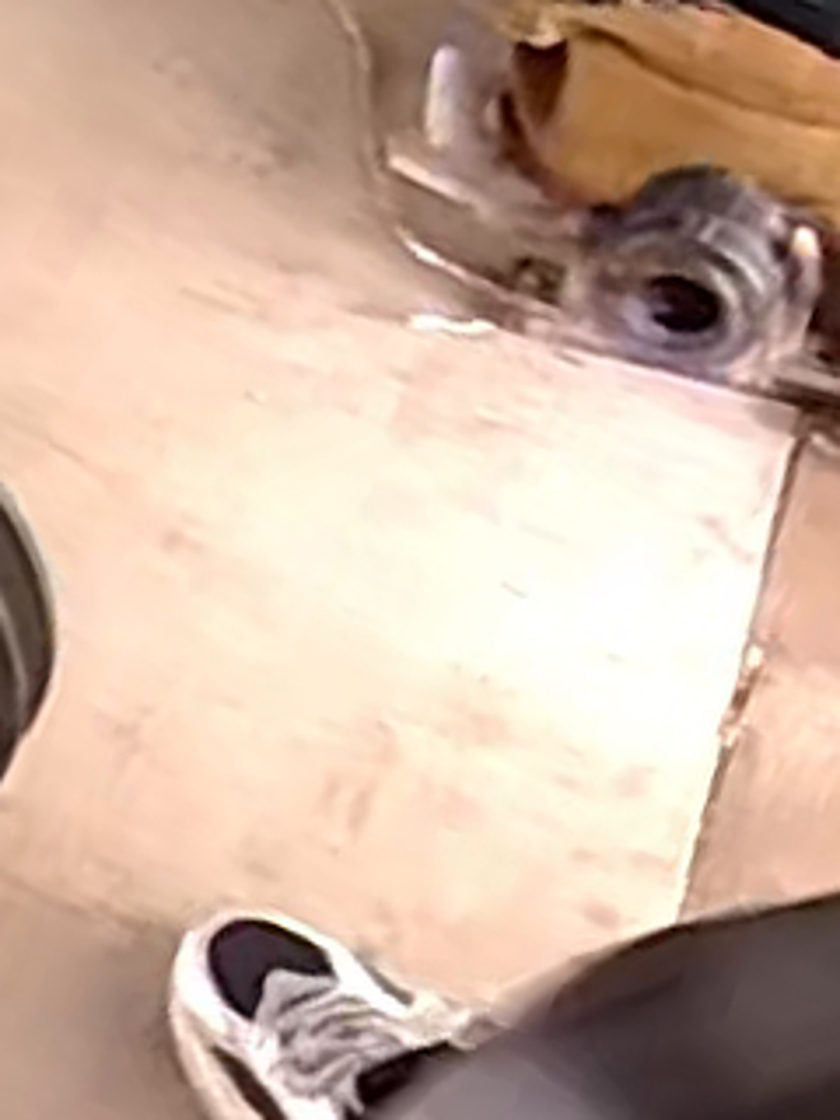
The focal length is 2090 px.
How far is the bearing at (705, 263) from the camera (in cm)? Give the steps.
Edge pixels: (581, 235), (816, 308)
True size ≈ 16.3 cm
Apparent size = √((816 - 581)² + (308 - 235)²) = 246 px
Distance = focal length × true size / apparent size = 2090 × 16.3 / 246 = 138.5 cm
